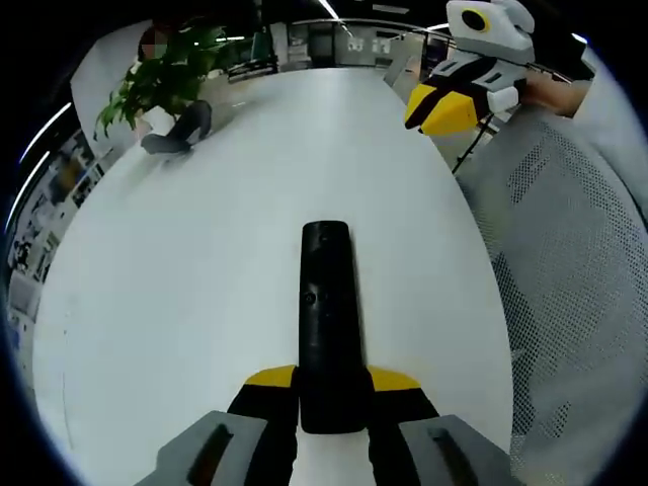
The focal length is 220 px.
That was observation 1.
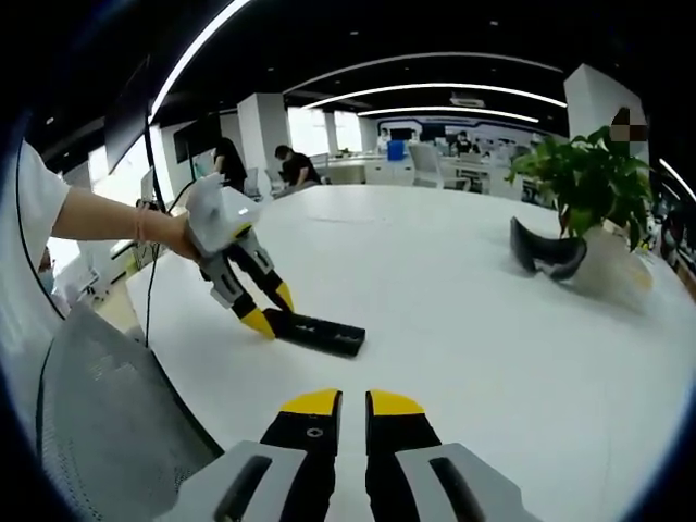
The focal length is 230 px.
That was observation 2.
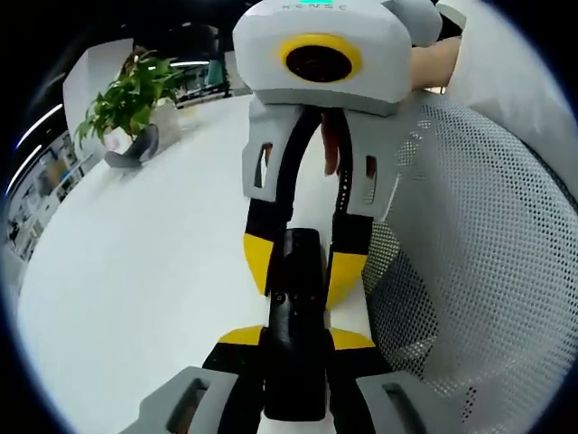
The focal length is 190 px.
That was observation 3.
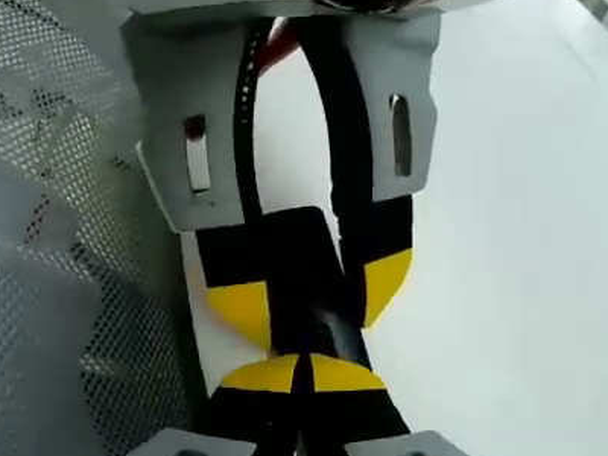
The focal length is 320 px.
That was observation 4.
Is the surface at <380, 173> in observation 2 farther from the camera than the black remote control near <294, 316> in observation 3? Yes.
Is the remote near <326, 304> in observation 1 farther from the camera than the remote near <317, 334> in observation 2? No.
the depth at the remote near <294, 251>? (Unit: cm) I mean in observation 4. Approximately 14.1cm.
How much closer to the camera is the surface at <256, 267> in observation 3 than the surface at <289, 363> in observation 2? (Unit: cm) 12.2cm.
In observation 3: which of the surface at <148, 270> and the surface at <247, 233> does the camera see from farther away The surface at <148, 270>.
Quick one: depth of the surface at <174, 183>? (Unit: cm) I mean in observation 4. Approximately 8.2cm.
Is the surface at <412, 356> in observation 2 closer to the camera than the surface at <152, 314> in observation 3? No.
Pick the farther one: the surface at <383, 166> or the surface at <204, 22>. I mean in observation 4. The surface at <383, 166>.
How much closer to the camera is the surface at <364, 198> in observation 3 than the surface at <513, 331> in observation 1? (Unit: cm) 3.5cm.
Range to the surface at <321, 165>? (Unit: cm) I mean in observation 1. Approximately 23.9cm.
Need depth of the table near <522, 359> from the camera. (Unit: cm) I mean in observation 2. Approximately 19.6cm.
